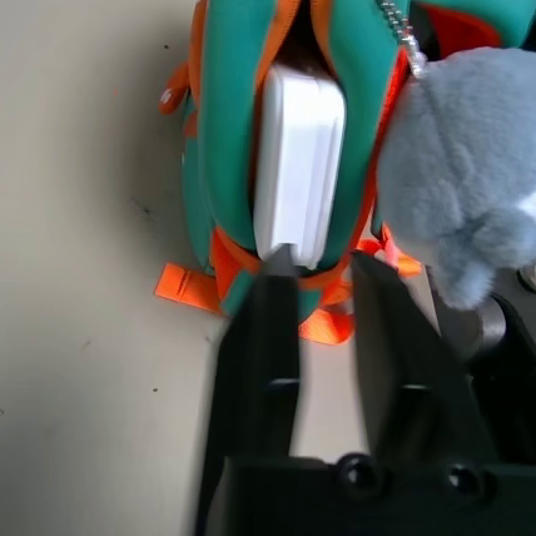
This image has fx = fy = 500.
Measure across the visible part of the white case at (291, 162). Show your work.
Actual size ≈ 2.9 cm
Opposite edges: (259, 160), (337, 167)
Size in the image = √((337 − 259)² + (167 − 160)²) = 78 px
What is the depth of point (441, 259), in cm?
15.1
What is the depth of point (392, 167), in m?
0.17
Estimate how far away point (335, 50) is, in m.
0.16
